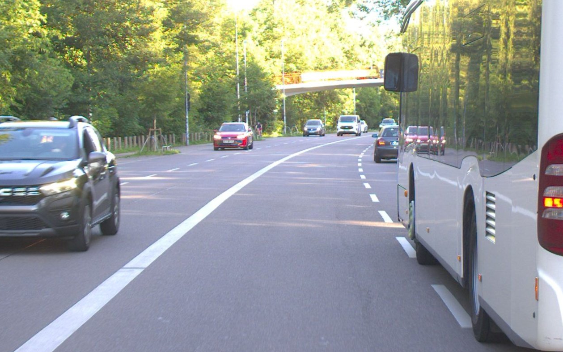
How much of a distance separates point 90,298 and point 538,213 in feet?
21.4

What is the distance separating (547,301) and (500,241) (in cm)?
224

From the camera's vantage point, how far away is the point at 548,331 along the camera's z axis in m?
7.63

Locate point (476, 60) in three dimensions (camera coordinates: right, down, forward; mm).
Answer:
(1449, -850, 11351)

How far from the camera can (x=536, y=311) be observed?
809cm

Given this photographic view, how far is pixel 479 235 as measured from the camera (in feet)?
35.8

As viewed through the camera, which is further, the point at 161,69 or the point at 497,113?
the point at 161,69

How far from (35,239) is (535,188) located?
1117 cm

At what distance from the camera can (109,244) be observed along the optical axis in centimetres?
1866

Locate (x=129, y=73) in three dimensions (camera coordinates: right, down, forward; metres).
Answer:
(-6.89, -4.63, 69.28)

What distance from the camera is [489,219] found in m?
10.4

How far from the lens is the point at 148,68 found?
6915cm

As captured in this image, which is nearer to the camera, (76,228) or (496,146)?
(496,146)

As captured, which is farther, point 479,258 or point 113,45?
point 113,45

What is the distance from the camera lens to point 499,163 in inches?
377

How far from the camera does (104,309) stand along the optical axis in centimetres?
1290

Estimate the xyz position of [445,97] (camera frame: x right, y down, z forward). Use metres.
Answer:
(1.50, -0.71, 14.01)

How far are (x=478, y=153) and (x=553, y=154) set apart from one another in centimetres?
352

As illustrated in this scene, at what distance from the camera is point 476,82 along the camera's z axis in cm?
1142

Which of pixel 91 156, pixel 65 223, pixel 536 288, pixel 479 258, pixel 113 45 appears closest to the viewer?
pixel 536 288

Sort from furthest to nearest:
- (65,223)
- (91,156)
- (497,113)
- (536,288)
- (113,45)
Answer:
(113,45) > (91,156) > (65,223) > (497,113) > (536,288)

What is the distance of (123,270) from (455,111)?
186 inches

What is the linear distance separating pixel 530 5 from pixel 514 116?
0.82m
